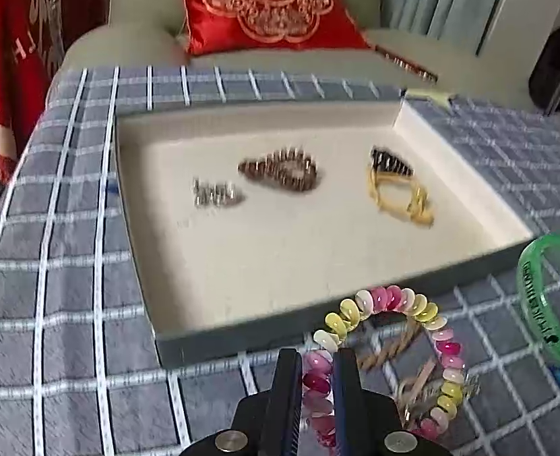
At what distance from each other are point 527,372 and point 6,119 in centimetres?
88.3

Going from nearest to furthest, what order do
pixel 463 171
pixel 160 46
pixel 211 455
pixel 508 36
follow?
pixel 211 455
pixel 463 171
pixel 160 46
pixel 508 36

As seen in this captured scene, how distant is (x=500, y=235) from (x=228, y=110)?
25.7cm

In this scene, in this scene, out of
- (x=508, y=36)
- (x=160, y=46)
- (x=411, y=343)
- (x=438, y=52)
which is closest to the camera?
(x=411, y=343)

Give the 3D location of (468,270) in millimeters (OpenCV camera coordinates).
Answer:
(128, 28, 263)

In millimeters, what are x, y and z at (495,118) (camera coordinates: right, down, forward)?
(305, -162, 526)

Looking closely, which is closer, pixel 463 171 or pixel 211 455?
pixel 211 455

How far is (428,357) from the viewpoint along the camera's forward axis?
231mm

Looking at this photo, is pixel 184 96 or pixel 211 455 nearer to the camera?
pixel 211 455

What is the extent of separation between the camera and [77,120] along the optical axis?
14.06 inches

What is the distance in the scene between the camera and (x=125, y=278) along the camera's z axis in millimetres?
243

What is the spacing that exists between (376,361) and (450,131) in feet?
1.115

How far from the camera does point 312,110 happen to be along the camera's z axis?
1.251ft

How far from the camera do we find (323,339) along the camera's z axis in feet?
0.439

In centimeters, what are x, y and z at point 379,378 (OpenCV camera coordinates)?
(5.5, 8.4, 21.8)

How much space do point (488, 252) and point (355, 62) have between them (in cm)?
65.4

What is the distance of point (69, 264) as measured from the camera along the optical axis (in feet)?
0.796

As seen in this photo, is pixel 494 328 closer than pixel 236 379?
No

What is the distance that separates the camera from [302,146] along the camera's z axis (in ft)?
1.206

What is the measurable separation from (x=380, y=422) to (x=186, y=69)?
0.461m

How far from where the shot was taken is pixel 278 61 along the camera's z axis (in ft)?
2.507

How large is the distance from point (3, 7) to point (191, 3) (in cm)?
40.2

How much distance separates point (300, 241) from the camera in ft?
0.922
